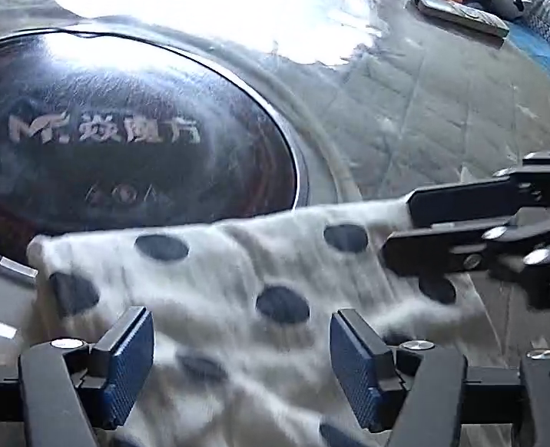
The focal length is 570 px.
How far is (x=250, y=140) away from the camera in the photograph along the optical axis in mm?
355

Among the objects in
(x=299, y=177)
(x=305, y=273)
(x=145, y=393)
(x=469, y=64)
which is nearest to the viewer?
(x=145, y=393)

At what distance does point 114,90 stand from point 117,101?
1.2 cm

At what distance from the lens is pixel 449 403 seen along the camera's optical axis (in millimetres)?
85

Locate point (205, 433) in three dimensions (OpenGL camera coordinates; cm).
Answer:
(-2.1, -6.4, -16.6)

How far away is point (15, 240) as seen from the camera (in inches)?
9.36

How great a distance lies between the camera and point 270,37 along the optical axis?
46.8 cm

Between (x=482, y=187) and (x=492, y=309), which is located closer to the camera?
(x=482, y=187)

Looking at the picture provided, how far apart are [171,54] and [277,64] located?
85 millimetres

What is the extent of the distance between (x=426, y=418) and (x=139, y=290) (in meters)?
0.141

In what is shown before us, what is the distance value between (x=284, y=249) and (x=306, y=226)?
1.9 cm

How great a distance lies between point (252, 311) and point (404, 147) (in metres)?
0.233

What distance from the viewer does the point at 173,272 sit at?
8.56 inches

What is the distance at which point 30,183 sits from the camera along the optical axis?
0.866 feet

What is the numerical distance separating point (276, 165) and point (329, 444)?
0.199m

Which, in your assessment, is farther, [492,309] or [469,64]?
[469,64]

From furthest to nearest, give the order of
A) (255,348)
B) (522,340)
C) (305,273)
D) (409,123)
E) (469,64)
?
(469,64), (409,123), (522,340), (305,273), (255,348)

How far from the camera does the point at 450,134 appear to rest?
453 mm

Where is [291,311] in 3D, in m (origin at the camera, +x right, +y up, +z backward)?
(0.007, -0.034, -0.222)

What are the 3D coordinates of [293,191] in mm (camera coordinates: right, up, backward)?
(11, 18, -333)

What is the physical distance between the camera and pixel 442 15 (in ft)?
2.308

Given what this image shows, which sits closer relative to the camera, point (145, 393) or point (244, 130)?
point (145, 393)

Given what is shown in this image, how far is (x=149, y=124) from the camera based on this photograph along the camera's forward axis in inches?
13.05
